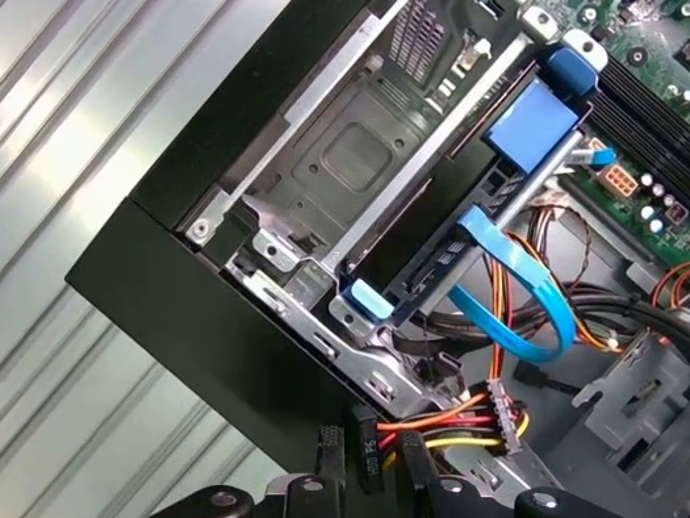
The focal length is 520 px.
1. Identify the one closer to the camera: the surface at (517, 113) or the surface at (681, 351).
surface at (517, 113)
2. How far is the surface at (504, 329) from me, looking through this camera (mm)? Digits only.
226
3. The surface at (383, 246) is how far from the camera (mm)? Digits only.
187
